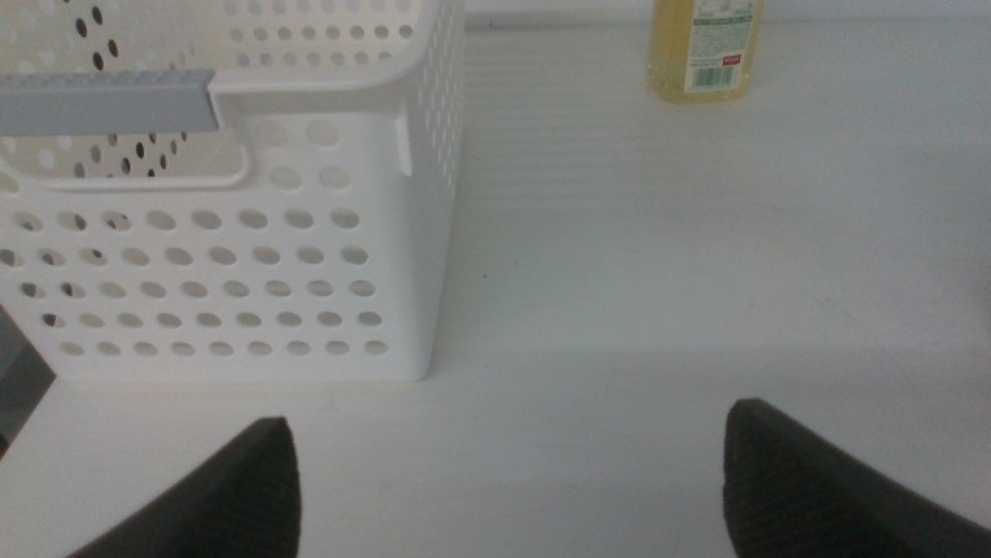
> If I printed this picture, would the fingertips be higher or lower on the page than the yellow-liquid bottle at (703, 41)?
In the picture, the fingertips appear lower than the yellow-liquid bottle at (703, 41).
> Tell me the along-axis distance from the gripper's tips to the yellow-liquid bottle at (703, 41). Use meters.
0.369 m more.
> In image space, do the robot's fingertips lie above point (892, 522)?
Yes.
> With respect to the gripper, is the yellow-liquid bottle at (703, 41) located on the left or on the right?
The yellow-liquid bottle at (703, 41)? right.
